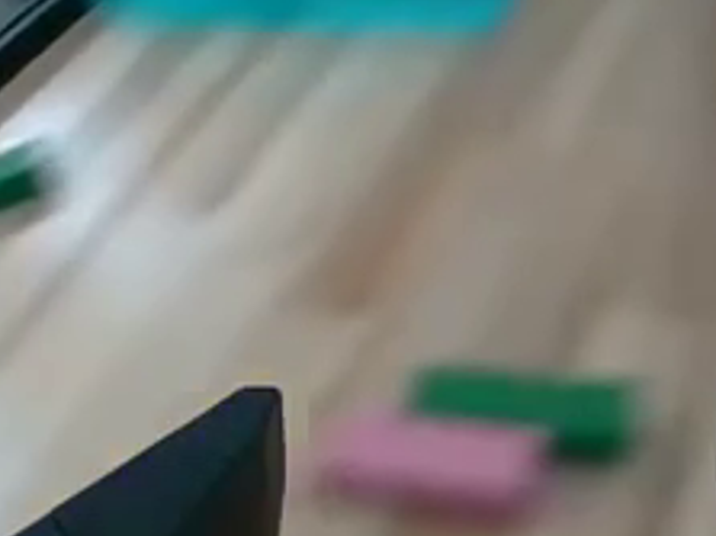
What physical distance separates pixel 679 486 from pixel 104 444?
20.1cm

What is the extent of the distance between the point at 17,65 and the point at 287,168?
0.695 ft

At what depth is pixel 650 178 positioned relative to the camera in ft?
1.410

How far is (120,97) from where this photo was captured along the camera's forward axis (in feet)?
1.841

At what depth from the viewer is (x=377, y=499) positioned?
337 mm

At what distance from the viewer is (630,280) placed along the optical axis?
1.278 ft

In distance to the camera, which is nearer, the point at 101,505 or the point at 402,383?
the point at 101,505

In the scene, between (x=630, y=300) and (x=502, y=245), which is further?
(x=502, y=245)

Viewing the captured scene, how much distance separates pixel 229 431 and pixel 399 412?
0.275m

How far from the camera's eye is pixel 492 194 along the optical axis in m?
0.443

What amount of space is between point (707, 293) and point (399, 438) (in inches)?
5.09

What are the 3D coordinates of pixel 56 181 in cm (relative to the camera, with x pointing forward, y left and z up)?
(51.2, 14.5, 4.2)

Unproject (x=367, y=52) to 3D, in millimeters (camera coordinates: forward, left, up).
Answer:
(548, -6, 113)

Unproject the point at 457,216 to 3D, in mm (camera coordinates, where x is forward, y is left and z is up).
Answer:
(436, -42, 22)

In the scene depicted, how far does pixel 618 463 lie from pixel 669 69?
0.752 ft

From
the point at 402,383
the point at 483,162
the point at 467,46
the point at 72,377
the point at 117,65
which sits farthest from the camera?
the point at 117,65

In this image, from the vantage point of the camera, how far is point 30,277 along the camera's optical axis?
18.20 inches

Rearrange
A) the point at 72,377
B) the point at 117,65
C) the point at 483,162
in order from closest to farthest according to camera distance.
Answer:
the point at 72,377 < the point at 483,162 < the point at 117,65

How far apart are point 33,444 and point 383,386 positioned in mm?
131

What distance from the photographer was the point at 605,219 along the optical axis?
41.7cm

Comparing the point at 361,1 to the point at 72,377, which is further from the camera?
the point at 361,1

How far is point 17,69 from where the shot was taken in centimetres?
60.4

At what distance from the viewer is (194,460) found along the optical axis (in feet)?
0.283
